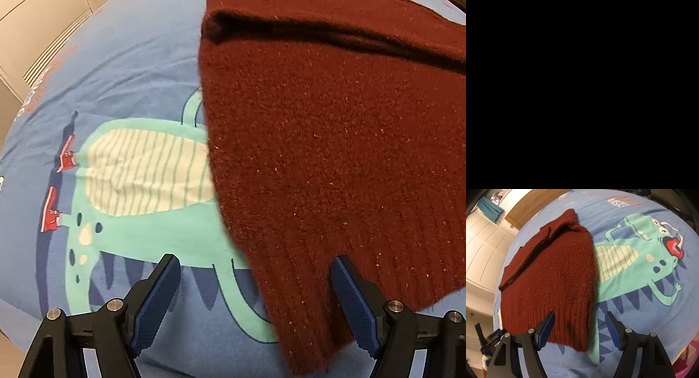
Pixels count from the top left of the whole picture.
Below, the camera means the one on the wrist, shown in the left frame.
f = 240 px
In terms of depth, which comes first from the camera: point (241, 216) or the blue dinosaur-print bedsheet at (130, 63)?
point (241, 216)
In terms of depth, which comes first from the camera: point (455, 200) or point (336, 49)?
point (455, 200)
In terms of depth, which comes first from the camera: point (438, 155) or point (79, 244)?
point (438, 155)
